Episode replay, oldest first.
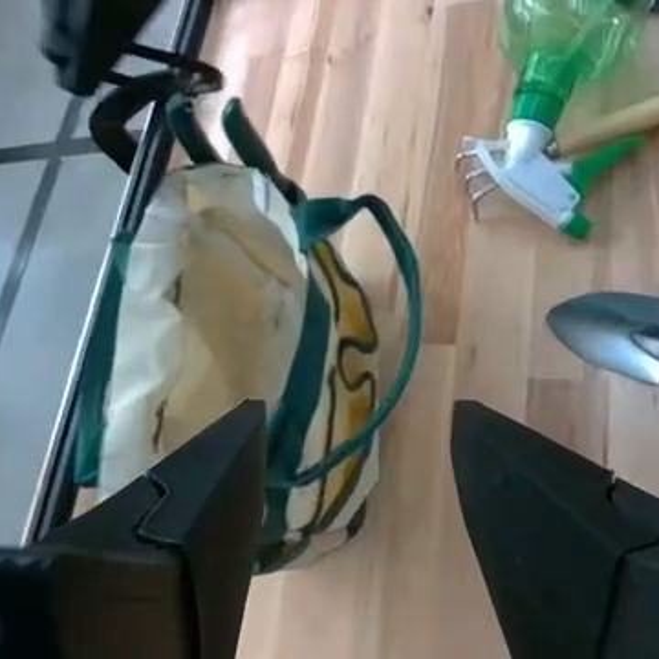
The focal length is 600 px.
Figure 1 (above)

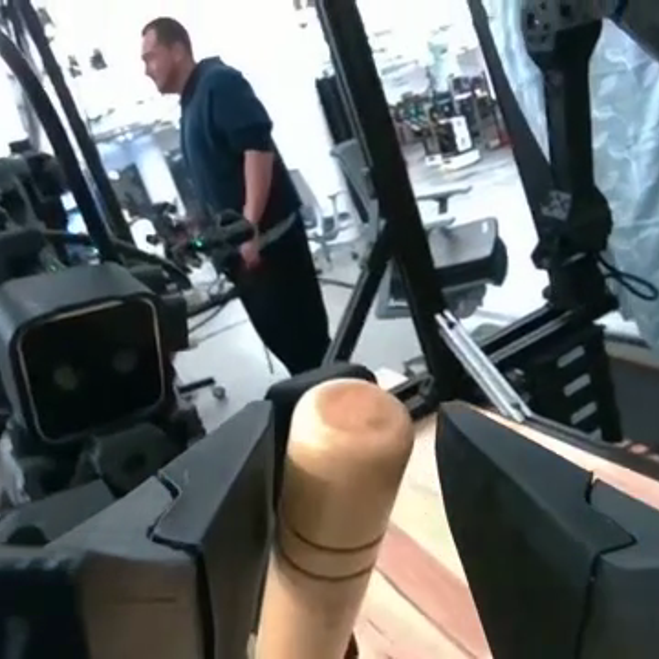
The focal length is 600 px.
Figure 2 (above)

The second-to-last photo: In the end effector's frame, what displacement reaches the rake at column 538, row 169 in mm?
right 127, up 27 and forward 275

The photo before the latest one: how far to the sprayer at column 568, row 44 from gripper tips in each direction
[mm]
right 146, up 99 and forward 304

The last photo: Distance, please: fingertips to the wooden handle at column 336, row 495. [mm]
24

